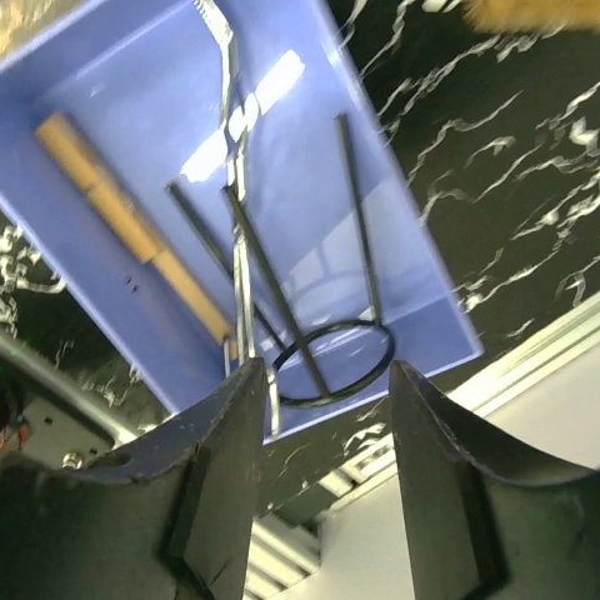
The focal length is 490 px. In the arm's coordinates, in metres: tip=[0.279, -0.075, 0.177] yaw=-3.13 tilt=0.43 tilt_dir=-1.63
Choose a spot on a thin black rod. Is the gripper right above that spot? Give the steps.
Thin black rod: pixel (240, 215)
Going straight down, the gripper lands at: (320, 220)
Offset right in the image ≈ -0.033 m
Offset up in the image ≈ 0.031 m
Image right, in the arm's axes = (cos(yaw), sin(yaw)) = (cos(-3.13), sin(-3.13)) = (-1.000, -0.012)
Image up, in the arm's axes = (-sin(yaw), cos(yaw)) = (0.012, -1.000)
Move = offset right × image right + offset up × image up = -0.033 × (-1.000, -0.012) + 0.031 × (0.012, -1.000) = (0.033, -0.031) m
Goal = tip + move = (0.279, -0.075) + (0.033, -0.031) = (0.312, -0.106) m
Length of the move = √(0.033² + (-0.031)²) = 0.045 m
Lined up (within 0.02 m)? 0.045 ≥ 0.02, so no
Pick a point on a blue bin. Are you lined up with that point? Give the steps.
Blue bin: pixel (129, 68)
Going straight down, the gripper lands at: (320, 220)
Offset right in the image ≈ -0.101 m
Offset up in the image ≈ 0.086 m
Image right, in the arm's axes = (cos(yaw), sin(yaw)) = (cos(-3.13), sin(-3.13)) = (-1.000, -0.012)
Image up, in the arm's axes = (-sin(yaw), cos(yaw)) = (0.012, -1.000)
Move = offset right × image right + offset up × image up = -0.101 × (-1.000, -0.012) + 0.086 × (0.012, -1.000) = (0.102, -0.085) m
Goal = tip + move = (0.279, -0.075) + (0.102, -0.085) = (0.381, -0.160) m
Length of the move = √(0.102² + (-0.085)²) = 0.133 m
Lined up (within 0.02 m)? 0.133 ≥ 0.02, so no
